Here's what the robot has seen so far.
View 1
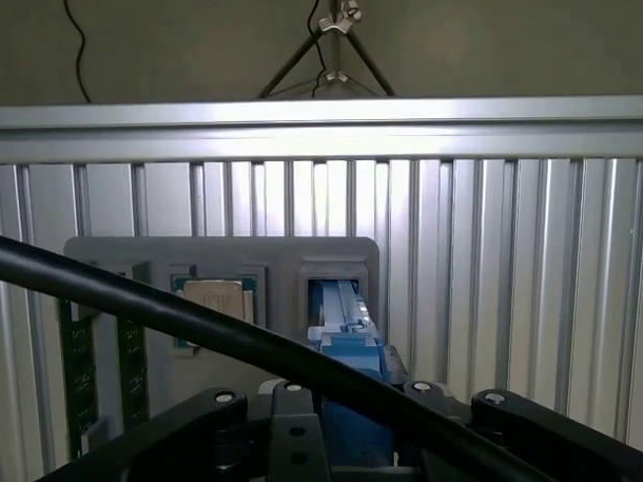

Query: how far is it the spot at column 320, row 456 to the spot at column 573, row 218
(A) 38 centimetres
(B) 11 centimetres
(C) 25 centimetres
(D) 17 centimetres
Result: (C)
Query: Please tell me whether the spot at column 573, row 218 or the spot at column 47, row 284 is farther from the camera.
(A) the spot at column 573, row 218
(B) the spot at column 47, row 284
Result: (A)
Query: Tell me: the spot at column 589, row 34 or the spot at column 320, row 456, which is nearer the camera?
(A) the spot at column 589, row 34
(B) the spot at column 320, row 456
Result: (B)
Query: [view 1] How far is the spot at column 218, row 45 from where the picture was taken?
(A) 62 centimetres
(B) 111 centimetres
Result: (B)
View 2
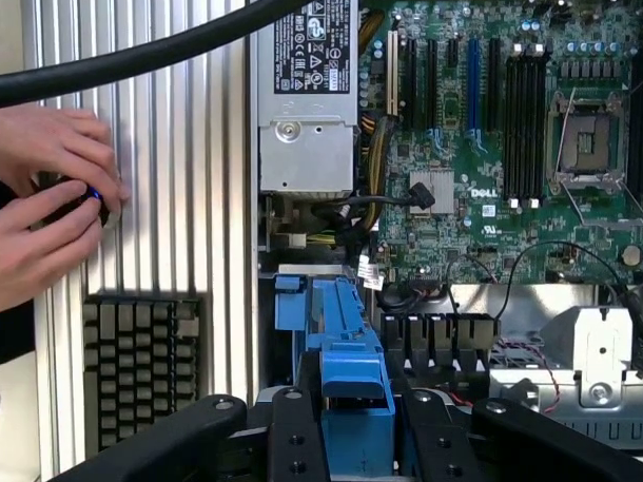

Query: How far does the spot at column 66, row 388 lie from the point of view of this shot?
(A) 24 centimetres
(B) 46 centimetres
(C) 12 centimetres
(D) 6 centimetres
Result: (B)
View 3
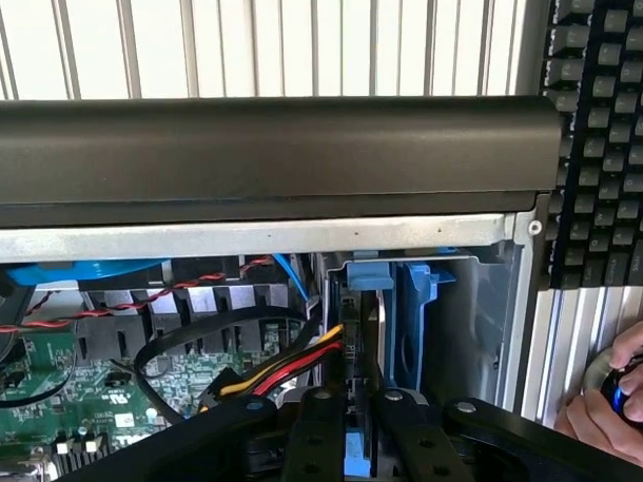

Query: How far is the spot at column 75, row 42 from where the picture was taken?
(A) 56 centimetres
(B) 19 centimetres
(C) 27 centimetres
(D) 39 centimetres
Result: (C)
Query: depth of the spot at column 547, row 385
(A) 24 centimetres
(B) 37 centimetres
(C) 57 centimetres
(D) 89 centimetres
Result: (B)
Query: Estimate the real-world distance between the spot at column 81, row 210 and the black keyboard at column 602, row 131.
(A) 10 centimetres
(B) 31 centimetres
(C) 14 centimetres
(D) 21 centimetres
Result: (B)
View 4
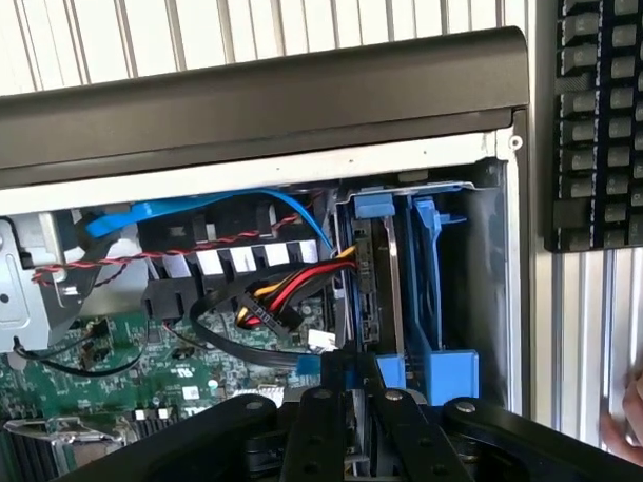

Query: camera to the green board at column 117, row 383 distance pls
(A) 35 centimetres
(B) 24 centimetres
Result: (A)
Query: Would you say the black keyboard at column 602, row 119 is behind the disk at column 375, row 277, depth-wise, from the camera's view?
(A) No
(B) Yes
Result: (B)
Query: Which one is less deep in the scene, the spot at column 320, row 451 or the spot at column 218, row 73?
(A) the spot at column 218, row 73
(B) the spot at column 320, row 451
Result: (B)
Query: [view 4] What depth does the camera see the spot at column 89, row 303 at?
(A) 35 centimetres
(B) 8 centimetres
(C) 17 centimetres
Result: (A)
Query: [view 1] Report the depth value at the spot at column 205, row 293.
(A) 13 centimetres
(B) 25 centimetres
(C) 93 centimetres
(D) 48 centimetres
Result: (B)
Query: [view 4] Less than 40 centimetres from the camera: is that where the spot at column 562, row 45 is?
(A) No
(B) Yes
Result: (B)
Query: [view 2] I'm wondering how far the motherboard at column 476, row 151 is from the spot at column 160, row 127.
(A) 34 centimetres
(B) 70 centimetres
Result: (A)
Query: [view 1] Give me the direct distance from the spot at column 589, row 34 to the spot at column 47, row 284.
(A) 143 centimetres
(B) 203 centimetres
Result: (A)
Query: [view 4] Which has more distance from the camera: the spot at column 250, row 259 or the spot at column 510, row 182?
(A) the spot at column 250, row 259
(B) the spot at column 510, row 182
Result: (A)
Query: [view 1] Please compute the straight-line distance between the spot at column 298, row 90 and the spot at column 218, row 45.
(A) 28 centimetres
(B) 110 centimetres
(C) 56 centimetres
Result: (A)
